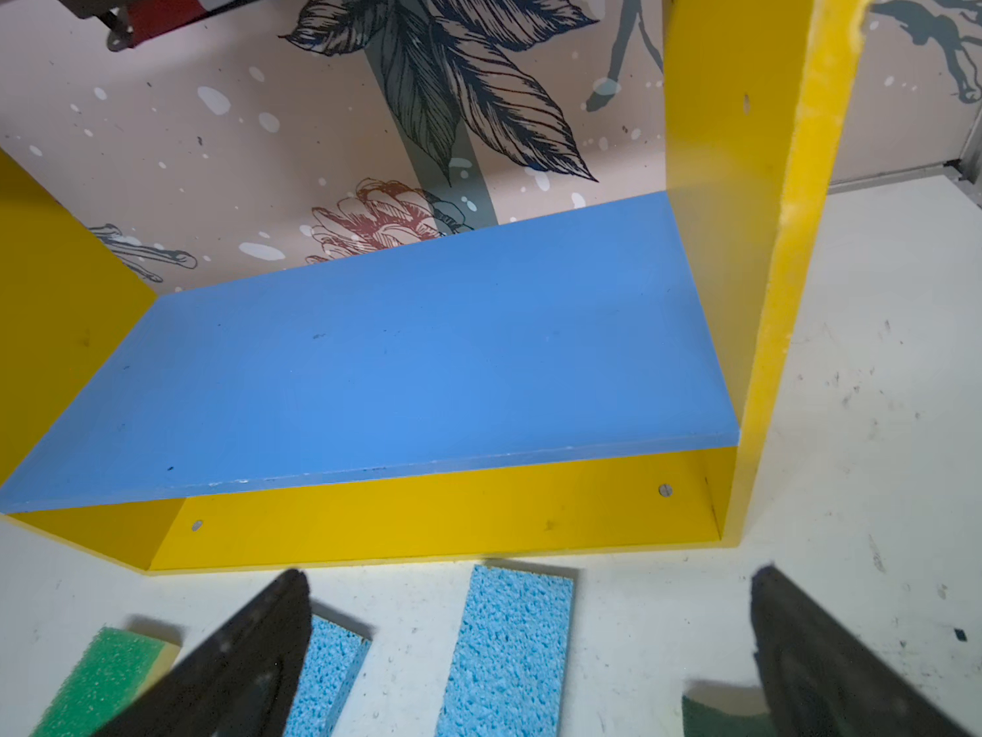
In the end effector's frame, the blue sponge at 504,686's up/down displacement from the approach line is nine inches down.
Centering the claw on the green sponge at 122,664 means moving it twelve inches left and eleven inches down.
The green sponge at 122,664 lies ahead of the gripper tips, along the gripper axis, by five inches.
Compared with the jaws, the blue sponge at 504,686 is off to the left.
